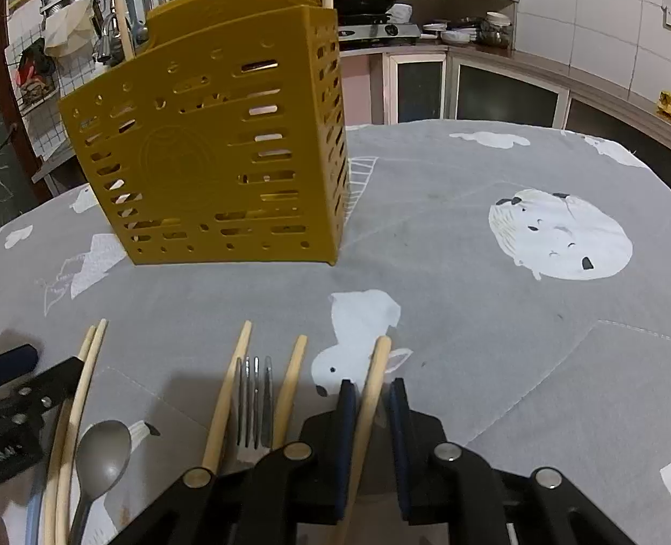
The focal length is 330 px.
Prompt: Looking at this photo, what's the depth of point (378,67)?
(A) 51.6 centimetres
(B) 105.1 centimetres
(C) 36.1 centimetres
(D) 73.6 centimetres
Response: (B) 105.1 centimetres

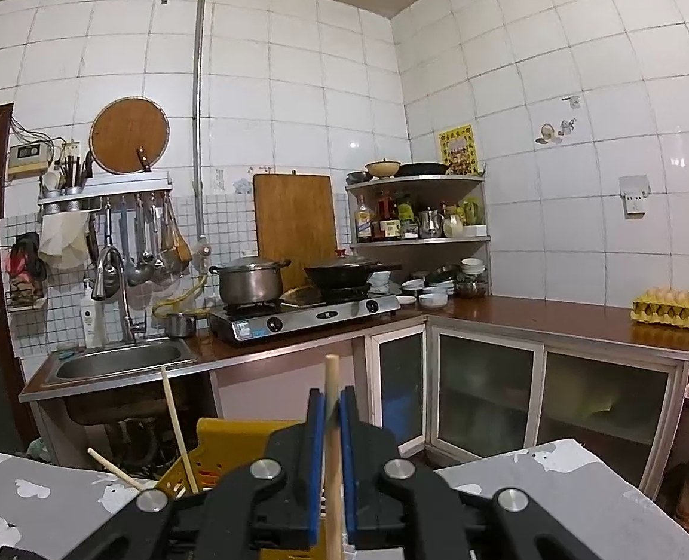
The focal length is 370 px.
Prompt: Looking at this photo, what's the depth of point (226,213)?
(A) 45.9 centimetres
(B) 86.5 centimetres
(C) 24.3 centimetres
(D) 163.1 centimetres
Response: (D) 163.1 centimetres

